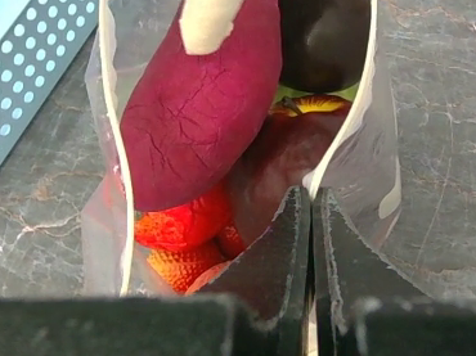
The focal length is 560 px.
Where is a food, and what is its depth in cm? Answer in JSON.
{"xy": [202, 94], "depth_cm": 18.1}
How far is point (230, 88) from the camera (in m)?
0.185
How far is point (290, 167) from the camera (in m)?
0.205
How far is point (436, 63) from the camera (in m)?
0.428
